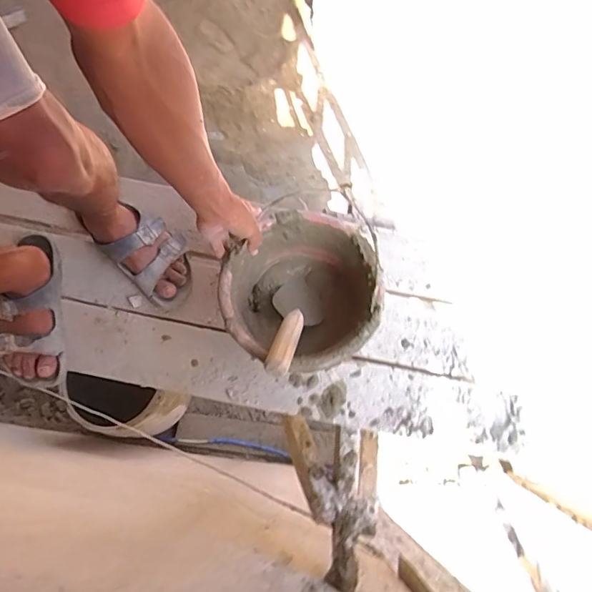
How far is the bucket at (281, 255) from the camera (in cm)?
76.8
